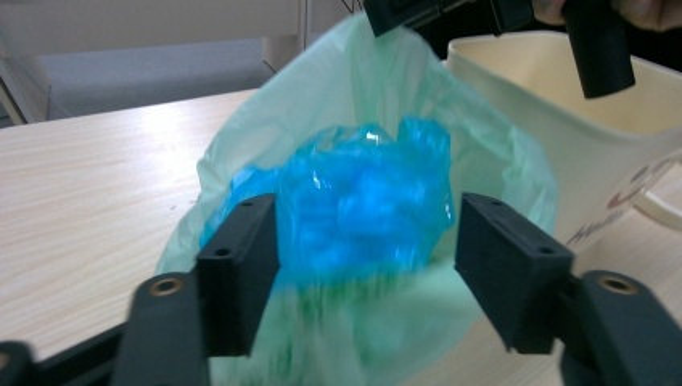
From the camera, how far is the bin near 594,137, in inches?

About 7.7 in

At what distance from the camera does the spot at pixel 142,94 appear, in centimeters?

About 174.6 cm

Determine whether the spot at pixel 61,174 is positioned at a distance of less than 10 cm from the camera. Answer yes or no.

No

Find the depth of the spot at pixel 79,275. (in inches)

About 9.7 in

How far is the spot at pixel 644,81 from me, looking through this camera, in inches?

About 11.2 in

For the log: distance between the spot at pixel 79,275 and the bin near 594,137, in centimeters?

About 34.6 cm

